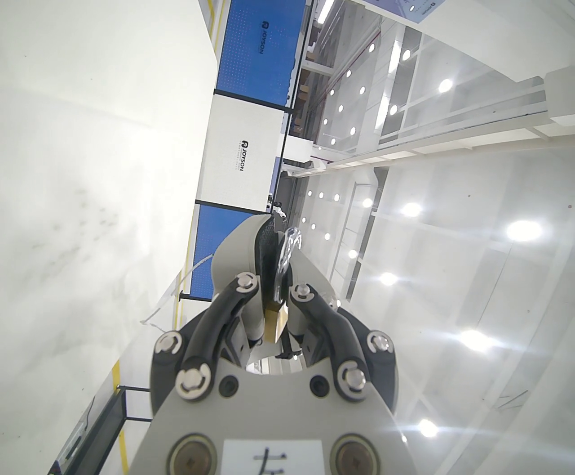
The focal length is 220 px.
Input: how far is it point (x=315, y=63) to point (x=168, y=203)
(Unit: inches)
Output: 286.7 inches or so.
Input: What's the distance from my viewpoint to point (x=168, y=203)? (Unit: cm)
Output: It's 41.5 centimetres away.
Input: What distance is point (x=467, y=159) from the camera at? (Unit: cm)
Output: Somewhere near 358.9 centimetres.
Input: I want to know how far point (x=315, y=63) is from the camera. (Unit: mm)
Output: 5769 millimetres or so.
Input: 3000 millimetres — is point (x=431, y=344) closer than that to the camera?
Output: No.
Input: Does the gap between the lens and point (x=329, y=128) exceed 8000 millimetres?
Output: No.
